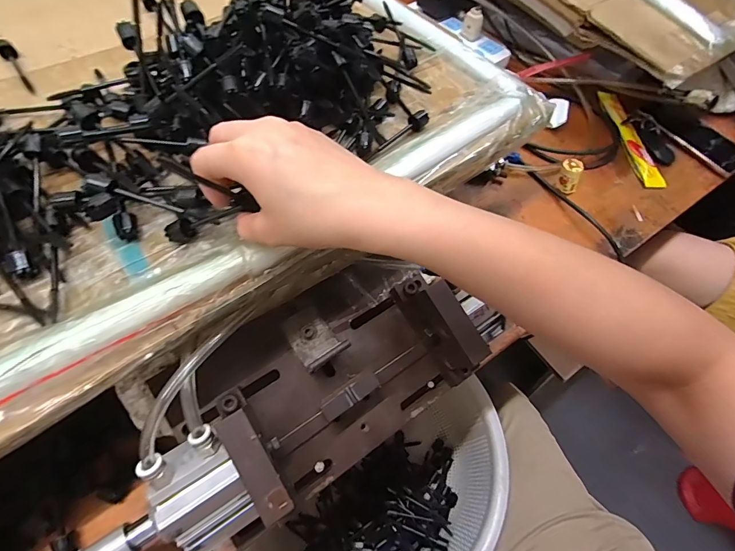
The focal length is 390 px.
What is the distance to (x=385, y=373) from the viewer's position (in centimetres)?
35.7

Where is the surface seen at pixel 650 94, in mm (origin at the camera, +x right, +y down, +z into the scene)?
(397, -255, 537)

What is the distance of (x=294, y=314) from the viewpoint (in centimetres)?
34.9

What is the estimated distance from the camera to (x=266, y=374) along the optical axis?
33.5 cm

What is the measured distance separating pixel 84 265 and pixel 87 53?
0.268 metres

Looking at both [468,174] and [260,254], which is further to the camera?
[468,174]

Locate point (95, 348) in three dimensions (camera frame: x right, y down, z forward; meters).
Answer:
(-0.159, 0.043, 0.236)

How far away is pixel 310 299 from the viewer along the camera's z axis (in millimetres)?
354

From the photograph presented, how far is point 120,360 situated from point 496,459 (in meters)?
0.457

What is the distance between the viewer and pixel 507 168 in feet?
1.724

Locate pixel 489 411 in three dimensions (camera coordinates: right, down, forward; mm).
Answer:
(169, 187, 543)

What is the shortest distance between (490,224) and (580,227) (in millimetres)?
340

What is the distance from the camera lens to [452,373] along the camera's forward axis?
349 millimetres

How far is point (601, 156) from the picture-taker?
0.553 meters

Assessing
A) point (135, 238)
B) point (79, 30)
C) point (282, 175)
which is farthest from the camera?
point (79, 30)

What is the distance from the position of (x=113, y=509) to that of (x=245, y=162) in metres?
0.302

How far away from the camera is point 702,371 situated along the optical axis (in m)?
0.205

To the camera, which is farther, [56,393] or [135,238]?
[135,238]

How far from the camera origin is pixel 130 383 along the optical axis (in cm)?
32.3

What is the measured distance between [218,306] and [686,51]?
63.4 cm

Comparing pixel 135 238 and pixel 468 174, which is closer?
pixel 135 238

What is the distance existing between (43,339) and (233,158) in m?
0.153

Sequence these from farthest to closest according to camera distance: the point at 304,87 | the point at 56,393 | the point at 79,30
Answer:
the point at 79,30
the point at 304,87
the point at 56,393
